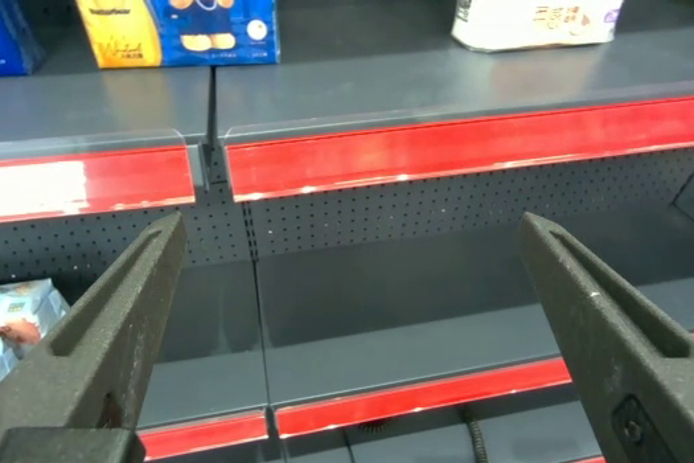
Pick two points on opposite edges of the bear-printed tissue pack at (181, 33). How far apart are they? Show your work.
Physical size ~ 15.8 cm
Edge pixels: (87, 33), (276, 33)
Apparent size = 276 - 87 = 189 px
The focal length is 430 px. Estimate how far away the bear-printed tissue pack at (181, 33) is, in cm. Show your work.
Depth = focal length * physical size / apparent size = 430 * 15.8 / 189 = 35.9 cm
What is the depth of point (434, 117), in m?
0.309
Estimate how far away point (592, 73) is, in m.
0.369
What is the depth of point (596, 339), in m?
0.095
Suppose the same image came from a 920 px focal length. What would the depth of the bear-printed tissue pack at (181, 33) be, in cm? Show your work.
Depth = focal length * physical size / apparent size = 920 * 15.8 / 189 = 76.9 cm
